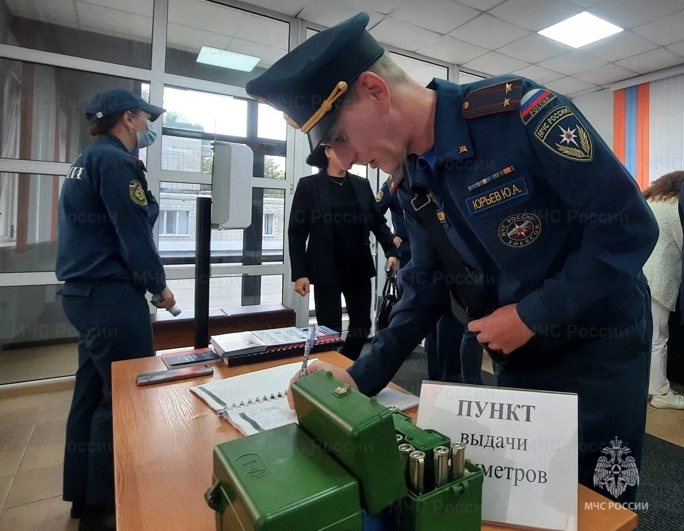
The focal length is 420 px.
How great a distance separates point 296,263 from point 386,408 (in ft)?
6.88

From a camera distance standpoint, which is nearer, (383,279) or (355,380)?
(355,380)

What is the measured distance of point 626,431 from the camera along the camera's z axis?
814mm

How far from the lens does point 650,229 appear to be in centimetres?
70

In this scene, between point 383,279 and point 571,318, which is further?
point 383,279

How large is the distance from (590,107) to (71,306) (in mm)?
6154

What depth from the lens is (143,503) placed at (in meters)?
0.63

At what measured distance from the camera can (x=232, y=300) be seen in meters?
4.37

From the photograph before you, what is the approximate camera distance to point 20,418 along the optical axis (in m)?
2.56

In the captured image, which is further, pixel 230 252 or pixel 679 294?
pixel 230 252

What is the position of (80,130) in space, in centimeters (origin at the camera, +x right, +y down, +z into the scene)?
(-209, -107, 338)

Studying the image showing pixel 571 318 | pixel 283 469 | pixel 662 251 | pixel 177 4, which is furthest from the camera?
pixel 177 4

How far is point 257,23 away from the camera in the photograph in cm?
359

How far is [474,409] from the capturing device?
0.65m

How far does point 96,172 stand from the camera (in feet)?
5.36

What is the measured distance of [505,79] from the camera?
2.61 ft

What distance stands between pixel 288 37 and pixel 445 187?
3.48 meters

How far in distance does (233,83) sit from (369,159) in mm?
3483

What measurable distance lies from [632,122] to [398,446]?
238 inches

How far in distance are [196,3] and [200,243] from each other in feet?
8.70

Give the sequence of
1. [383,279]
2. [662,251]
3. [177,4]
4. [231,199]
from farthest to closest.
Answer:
[383,279] → [177,4] → [662,251] → [231,199]

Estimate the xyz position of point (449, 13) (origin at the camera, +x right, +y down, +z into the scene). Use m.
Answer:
(0.89, -2.08, 3.50)

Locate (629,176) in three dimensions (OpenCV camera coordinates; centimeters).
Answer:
(49, -15, 72)
